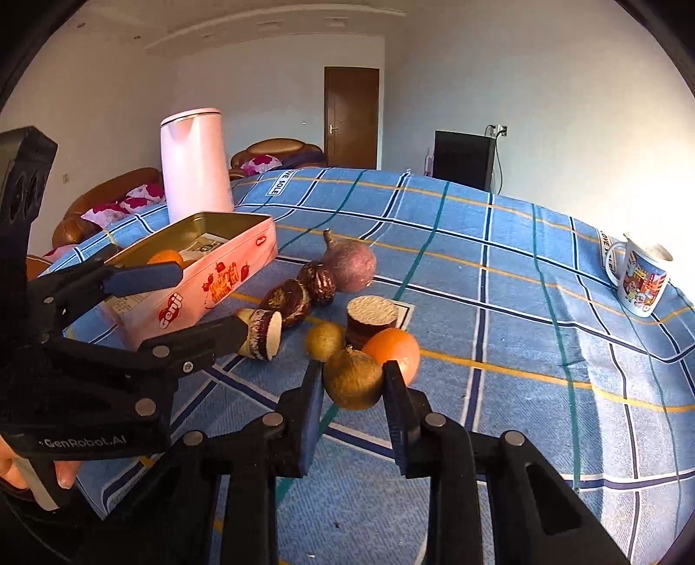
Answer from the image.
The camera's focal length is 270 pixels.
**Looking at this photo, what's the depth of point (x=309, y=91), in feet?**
Around 10.6ft.

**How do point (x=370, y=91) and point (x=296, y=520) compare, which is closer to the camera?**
Point (x=296, y=520).

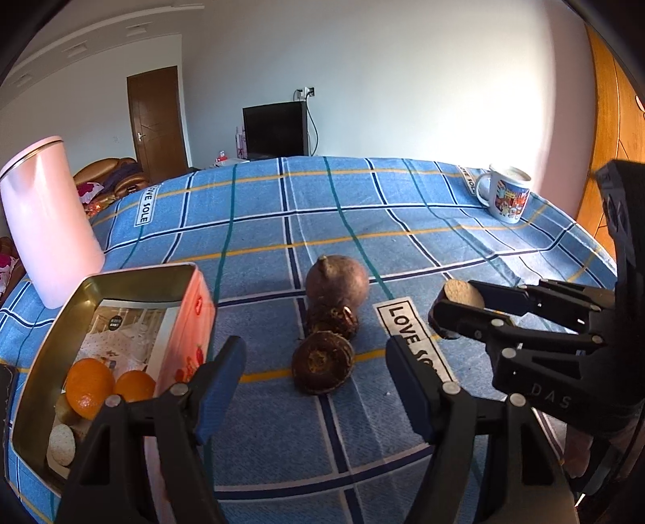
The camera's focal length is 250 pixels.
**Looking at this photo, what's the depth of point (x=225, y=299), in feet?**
Around 0.7ft.

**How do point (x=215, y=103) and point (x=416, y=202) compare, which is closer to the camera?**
Point (x=416, y=202).

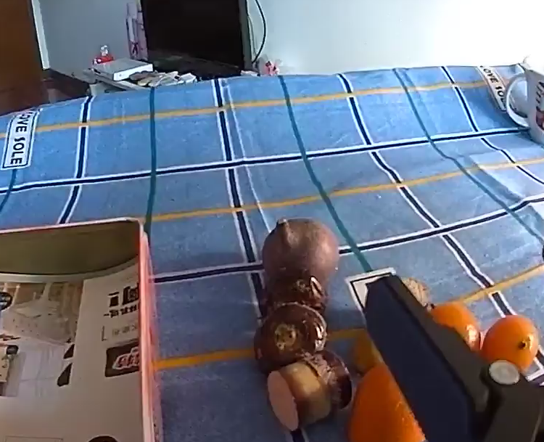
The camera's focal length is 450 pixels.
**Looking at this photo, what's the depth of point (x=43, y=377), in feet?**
Around 0.7ft.

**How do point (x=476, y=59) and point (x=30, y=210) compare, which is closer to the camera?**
Point (x=30, y=210).

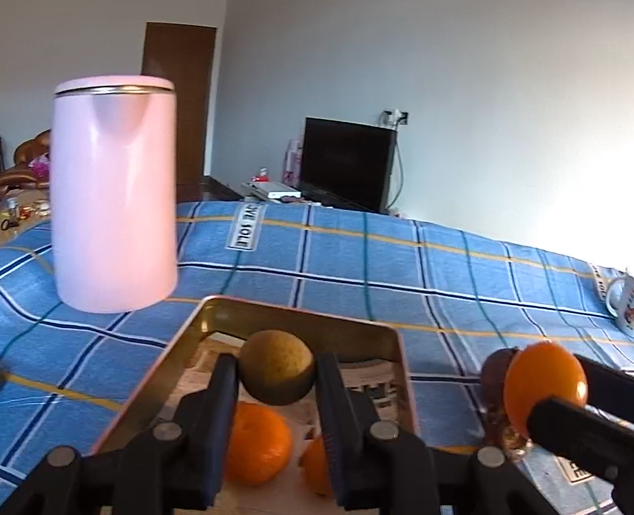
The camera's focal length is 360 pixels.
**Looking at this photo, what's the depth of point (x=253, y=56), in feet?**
Around 10.2ft.

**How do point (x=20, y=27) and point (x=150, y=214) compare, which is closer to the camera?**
Point (x=150, y=214).

